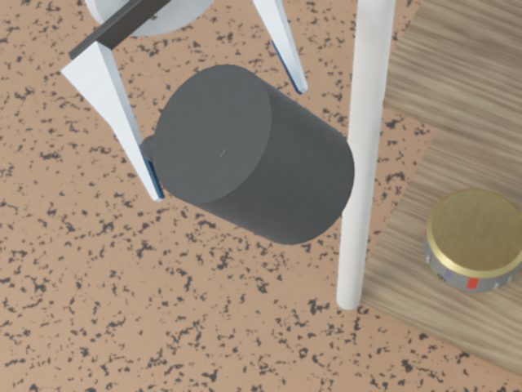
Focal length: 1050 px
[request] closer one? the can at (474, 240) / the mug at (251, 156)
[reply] the mug
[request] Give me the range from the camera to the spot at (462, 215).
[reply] 87.6 cm
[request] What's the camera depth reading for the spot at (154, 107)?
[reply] 99.4 cm
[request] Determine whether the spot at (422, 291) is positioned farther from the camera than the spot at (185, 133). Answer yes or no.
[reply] yes
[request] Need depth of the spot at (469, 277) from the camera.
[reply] 85.2 cm
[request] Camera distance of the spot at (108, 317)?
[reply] 88.3 cm
